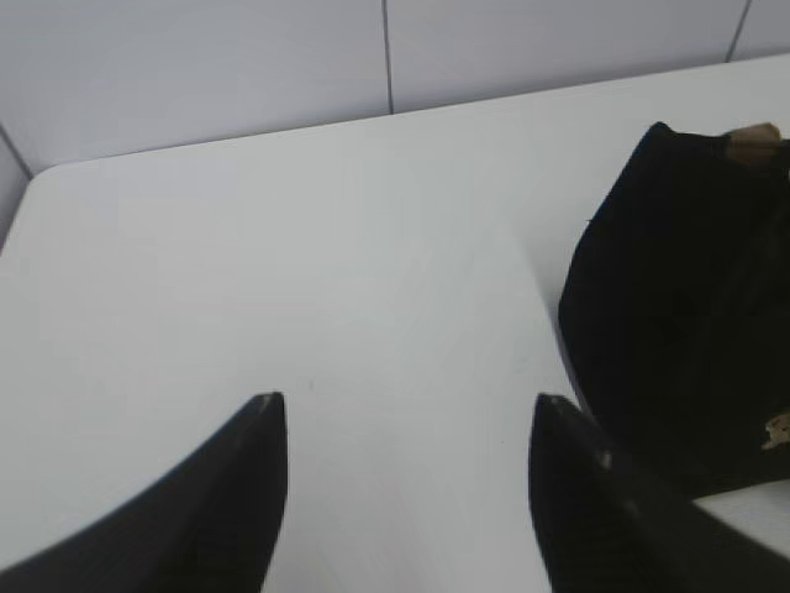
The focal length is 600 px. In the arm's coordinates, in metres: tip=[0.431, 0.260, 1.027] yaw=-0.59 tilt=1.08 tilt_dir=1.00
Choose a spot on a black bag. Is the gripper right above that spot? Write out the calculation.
Black bag: at (675, 302)
Where the gripper would land: below the picture
Offset right in the picture ≈ 0.126 m
Offset up in the picture ≈ 0.129 m
Picture right, in the arm's axes = (cos(yaw), sin(yaw)) = (cos(-0.59), sin(-0.59)) = (0.831, -0.556)
Picture up, in the arm's axes = (-sin(yaw), cos(yaw)) = (0.556, 0.831)
Move = offset right × picture right + offset up × picture up = 0.126 × (0.831, -0.556) + 0.129 × (0.556, 0.831) = (0.176, 0.037) m
Target = tip + move = (0.431, 0.260) + (0.176, 0.037) = (0.607, 0.297) m
Distance to move = √(0.176² + 0.037²) = 0.180 m
Lined up (within 0.02 m)? 0.180 ≥ 0.02, so no
